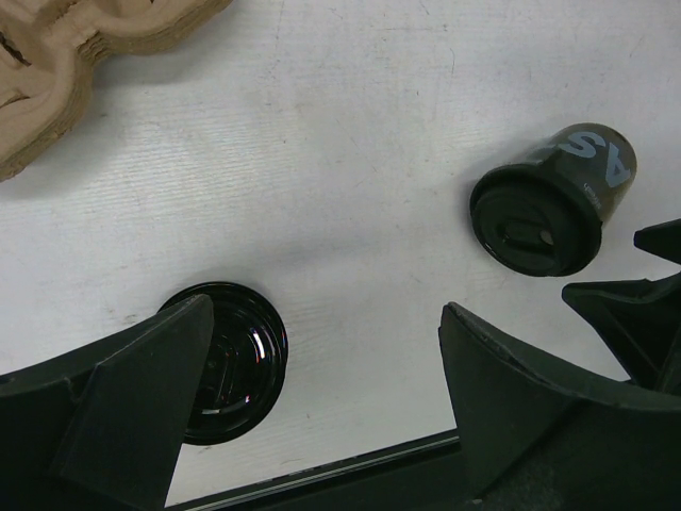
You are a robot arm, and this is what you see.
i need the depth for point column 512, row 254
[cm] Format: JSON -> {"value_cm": 29.9}
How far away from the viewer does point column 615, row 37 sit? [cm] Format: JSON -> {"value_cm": 34.8}
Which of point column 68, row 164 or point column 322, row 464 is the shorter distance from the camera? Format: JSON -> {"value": "point column 68, row 164"}
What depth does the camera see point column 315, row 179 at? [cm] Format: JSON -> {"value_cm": 29.6}
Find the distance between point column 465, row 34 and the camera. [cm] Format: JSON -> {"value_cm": 31.4}
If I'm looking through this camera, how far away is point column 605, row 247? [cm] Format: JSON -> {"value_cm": 36.6}
